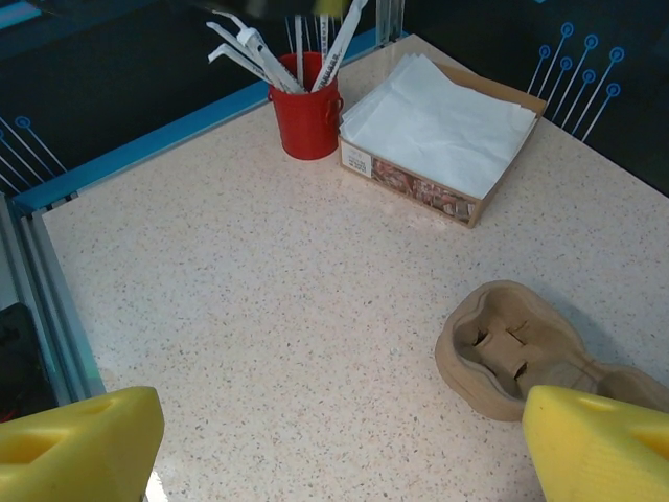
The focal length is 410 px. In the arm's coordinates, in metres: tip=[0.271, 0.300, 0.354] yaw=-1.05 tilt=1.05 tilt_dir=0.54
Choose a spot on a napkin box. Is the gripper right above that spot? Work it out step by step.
Napkin box: pixel (456, 206)
Where the gripper would land: (358, 498)
Offset right in the image ~ 0.132 m
Offset up in the image ~ 0.308 m
Image right, in the arm's axes = (cos(yaw), sin(yaw)) = (cos(-1.05), sin(-1.05)) = (0.498, -0.867)
Image up, in the arm's axes = (-sin(yaw), cos(yaw)) = (0.867, 0.498)
Move = offset right * image right + offset up * image up = 0.132 * (0.498, -0.867) + 0.308 * (0.867, 0.498) = (0.333, 0.039) m
Goal = tip + move = (0.271, 0.300) + (0.333, 0.039) = (0.604, 0.339) m
Distance to move = sqrt(0.333**2 + 0.039**2) = 0.335 m
Lined up (within 0.02 m)? 0.335 >= 0.02, so no
